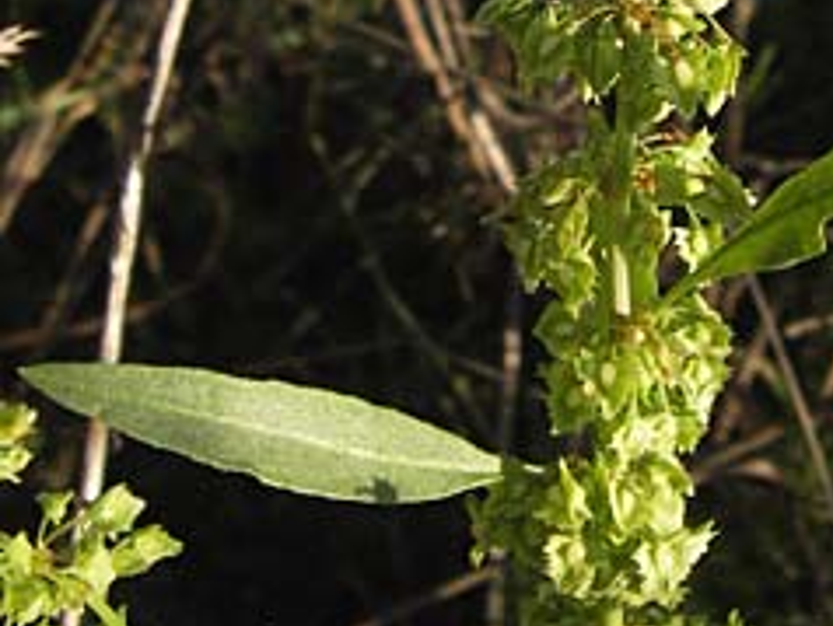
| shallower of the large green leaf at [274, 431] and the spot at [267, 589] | large green leaf at [274, 431] |
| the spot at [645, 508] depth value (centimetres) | 43.8 |
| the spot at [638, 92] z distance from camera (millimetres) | 431 |
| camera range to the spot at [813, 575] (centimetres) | 69.6 |
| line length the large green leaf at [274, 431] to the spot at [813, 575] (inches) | 10.4 |
